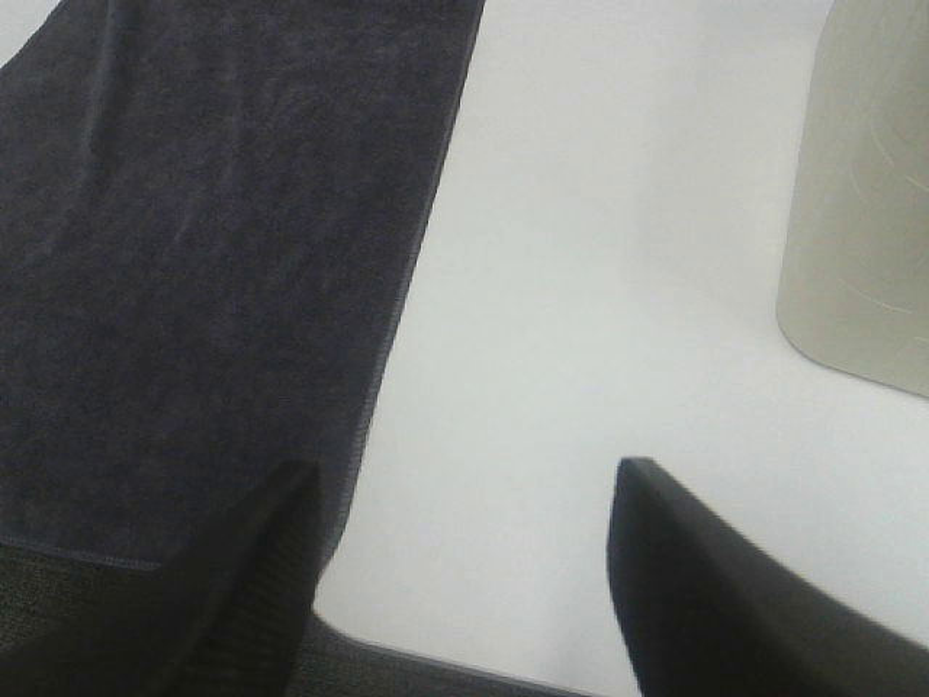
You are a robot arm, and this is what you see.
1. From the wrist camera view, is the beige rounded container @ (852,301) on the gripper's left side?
No.
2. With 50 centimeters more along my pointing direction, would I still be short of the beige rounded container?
No.
